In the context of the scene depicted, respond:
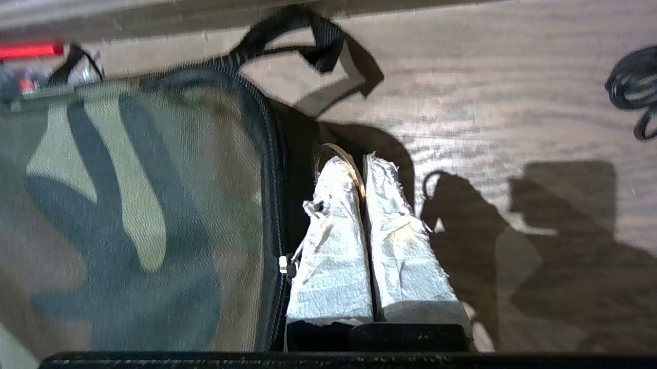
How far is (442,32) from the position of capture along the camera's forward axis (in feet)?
0.817

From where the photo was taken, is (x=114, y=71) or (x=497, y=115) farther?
(x=114, y=71)

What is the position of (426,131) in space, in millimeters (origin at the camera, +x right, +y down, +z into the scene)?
(74, -43, 255)

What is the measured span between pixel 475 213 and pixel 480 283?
5.1 cm

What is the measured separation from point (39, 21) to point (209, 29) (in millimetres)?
228

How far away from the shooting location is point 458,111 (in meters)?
0.245

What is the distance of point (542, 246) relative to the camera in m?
0.224

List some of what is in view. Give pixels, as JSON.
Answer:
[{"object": "thin brass-coloured ring", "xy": [335, 151]}]

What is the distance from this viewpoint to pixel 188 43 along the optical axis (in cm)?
34.8

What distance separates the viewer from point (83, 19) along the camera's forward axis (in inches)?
14.51

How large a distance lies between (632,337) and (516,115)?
0.157 m

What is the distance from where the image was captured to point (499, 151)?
0.234 metres

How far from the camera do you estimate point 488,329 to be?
0.243m

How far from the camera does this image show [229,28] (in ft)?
1.060

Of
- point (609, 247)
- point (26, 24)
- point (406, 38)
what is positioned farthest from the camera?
point (26, 24)

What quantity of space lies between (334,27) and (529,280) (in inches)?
9.46

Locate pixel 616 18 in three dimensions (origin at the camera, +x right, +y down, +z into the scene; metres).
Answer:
(0.181, -0.107, 0.206)
